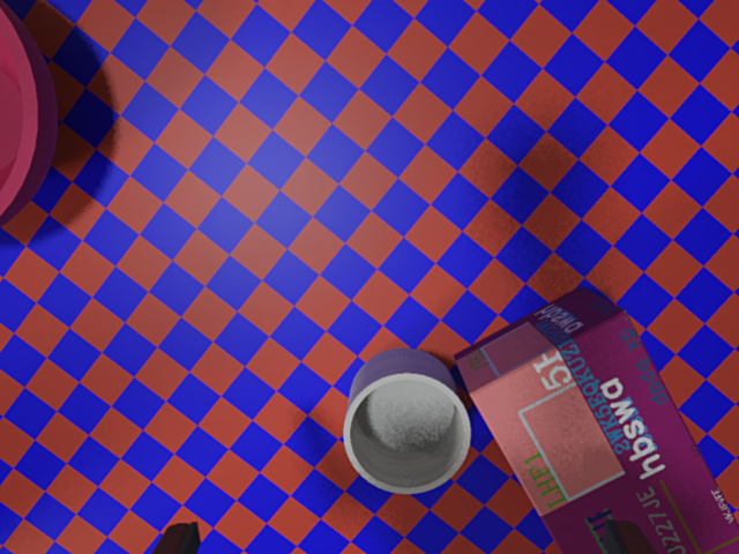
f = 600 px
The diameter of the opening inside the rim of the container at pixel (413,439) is 3.9 centimetres.
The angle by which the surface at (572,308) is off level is 90°.
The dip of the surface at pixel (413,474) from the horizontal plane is 90°.
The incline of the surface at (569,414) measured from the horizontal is 0°.
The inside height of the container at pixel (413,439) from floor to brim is 2.8 centimetres.
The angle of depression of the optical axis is 81°.
